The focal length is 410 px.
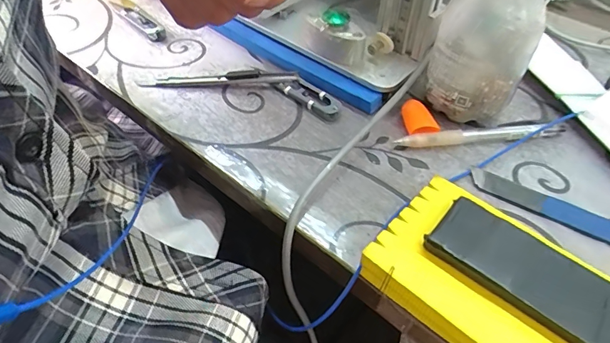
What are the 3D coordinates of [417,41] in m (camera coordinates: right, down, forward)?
(0.098, -0.113, 0.360)

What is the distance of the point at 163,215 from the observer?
0.314 meters

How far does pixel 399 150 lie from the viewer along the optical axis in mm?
311

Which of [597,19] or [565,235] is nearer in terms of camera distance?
[565,235]

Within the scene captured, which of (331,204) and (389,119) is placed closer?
(331,204)

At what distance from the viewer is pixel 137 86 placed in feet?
1.189

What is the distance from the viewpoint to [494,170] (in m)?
0.296

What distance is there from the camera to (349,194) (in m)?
0.286

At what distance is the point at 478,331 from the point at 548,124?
18.9 cm

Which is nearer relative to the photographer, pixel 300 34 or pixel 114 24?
pixel 300 34

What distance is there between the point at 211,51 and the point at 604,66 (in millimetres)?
369

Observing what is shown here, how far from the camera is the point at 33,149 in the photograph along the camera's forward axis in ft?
0.558

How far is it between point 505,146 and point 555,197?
51 millimetres

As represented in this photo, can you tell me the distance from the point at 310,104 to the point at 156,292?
18.5 cm

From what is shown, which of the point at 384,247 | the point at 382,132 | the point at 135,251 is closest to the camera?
the point at 384,247

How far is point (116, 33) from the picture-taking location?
1.387 ft

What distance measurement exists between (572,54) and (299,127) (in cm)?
27.2

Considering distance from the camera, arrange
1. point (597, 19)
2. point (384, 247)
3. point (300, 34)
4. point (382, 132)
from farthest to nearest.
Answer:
point (597, 19) → point (300, 34) → point (382, 132) → point (384, 247)

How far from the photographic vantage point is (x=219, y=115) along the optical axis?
0.341 metres

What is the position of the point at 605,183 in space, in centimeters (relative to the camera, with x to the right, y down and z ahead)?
(20.5, 0.8, 28.2)

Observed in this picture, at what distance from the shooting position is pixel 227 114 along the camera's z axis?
343mm

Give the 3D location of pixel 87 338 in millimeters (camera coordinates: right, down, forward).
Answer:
(-117, 90, 224)

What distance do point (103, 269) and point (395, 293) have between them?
0.560ft
